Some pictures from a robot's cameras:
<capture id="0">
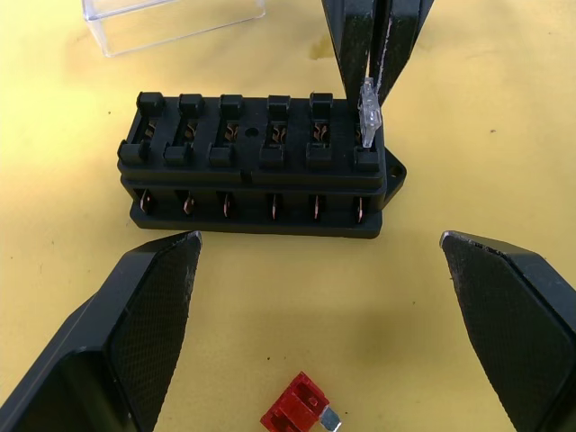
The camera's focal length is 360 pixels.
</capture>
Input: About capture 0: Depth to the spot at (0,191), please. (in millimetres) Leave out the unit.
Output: 154
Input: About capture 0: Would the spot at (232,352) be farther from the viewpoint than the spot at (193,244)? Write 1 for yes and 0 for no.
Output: 1
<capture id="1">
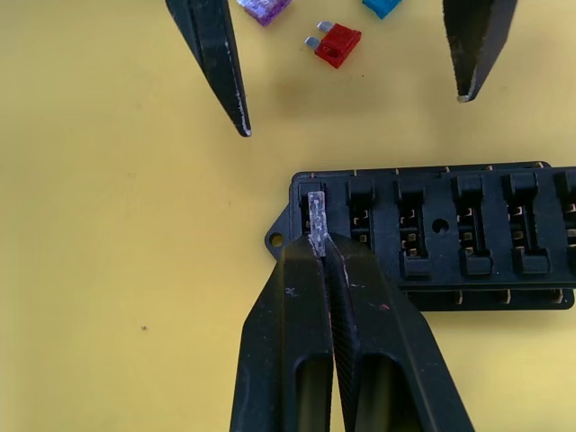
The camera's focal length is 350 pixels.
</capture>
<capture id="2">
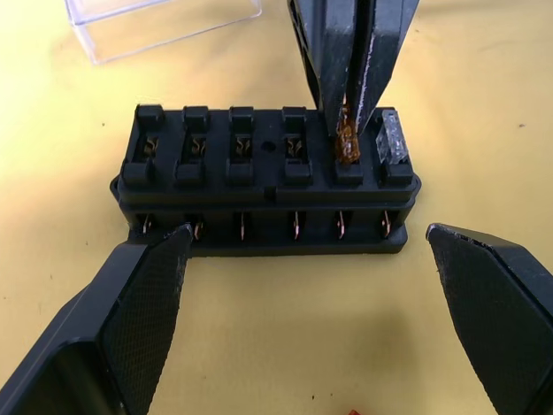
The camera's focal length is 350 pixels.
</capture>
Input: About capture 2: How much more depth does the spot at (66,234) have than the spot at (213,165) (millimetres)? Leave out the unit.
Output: 21
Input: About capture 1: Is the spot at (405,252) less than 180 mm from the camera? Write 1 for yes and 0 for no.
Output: 1
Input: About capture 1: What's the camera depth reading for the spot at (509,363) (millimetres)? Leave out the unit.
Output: 110
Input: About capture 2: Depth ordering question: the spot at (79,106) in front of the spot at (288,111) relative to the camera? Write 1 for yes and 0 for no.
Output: 0
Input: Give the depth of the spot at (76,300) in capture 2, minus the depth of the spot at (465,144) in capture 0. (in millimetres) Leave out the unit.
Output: -100
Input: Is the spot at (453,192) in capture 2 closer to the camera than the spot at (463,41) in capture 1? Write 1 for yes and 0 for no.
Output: 0
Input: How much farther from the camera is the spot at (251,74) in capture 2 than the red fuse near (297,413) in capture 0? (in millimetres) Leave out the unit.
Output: 67
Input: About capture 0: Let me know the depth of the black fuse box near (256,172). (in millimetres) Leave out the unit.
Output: 124
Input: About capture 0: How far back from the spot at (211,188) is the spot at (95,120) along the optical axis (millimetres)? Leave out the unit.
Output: 43
